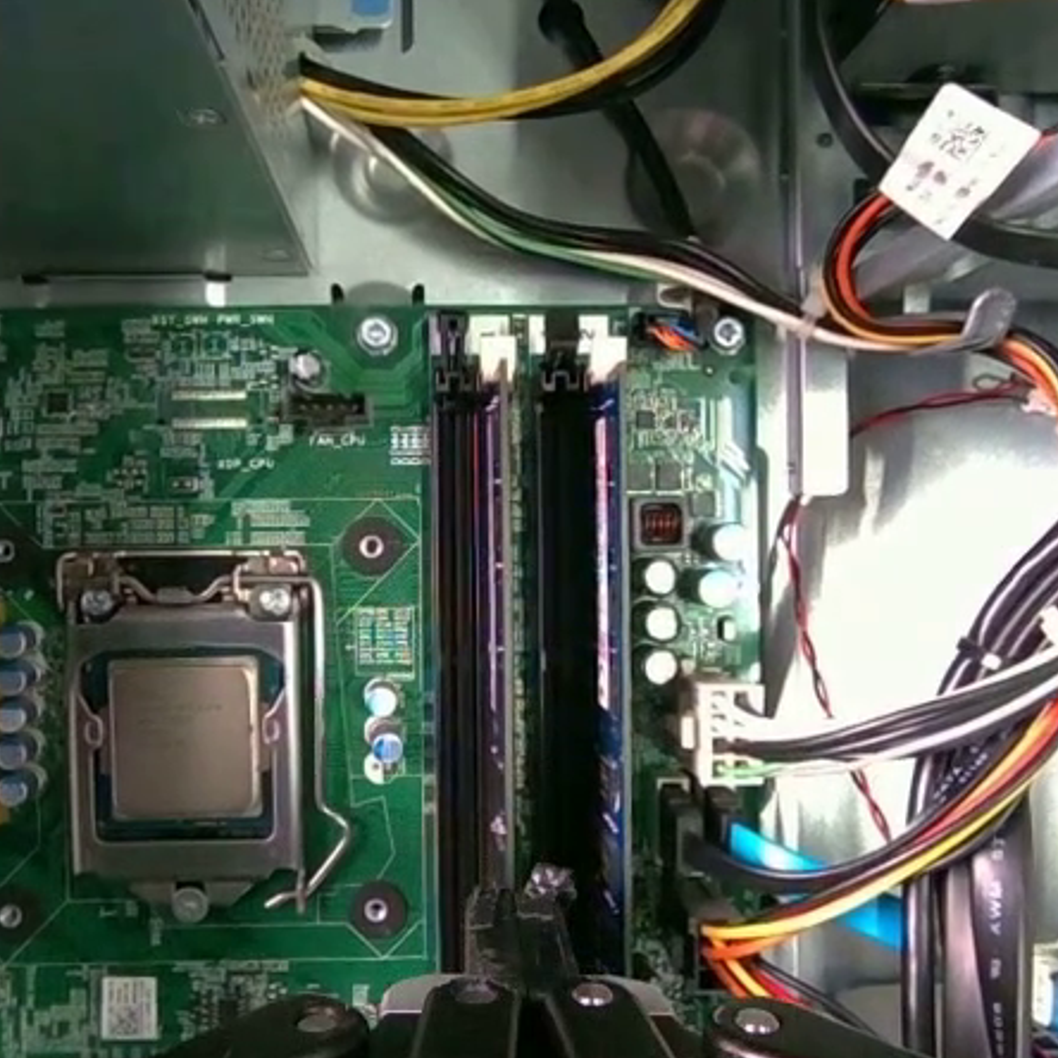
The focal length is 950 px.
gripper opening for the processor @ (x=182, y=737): 3.0 cm
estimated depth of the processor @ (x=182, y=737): 18.8 cm
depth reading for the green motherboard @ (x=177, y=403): 19.3 cm
